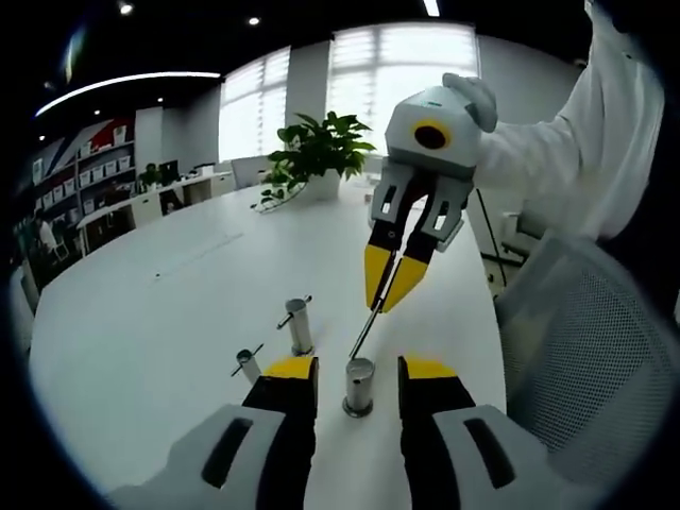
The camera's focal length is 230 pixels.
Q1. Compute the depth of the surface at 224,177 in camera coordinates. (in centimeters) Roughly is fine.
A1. 266 cm

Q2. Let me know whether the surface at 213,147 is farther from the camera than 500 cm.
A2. nope

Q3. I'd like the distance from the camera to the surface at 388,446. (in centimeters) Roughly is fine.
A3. 13 cm

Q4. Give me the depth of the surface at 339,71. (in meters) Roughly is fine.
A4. 2.05 m

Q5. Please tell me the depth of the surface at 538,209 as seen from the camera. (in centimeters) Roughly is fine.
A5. 155 cm

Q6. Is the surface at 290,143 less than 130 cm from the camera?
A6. yep

